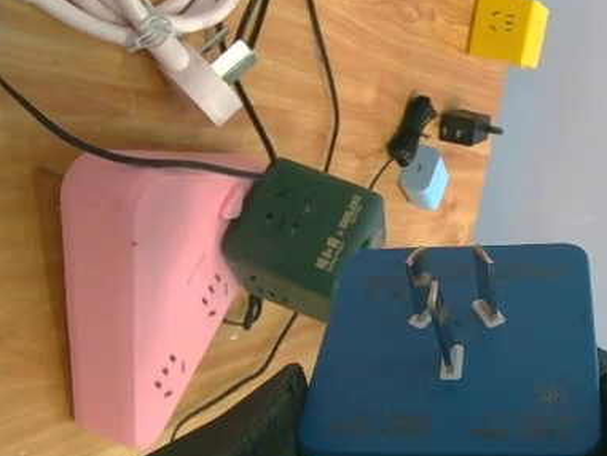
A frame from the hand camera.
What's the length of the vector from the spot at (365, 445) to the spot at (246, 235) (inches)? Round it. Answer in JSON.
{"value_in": 8}
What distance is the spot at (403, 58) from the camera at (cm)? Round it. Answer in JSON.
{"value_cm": 54}
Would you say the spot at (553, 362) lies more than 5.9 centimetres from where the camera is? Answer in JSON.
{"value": true}
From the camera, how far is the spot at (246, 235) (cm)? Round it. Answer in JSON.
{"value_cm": 32}
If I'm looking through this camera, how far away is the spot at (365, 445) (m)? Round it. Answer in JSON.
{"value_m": 0.13}
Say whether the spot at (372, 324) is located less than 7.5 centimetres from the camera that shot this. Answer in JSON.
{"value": false}
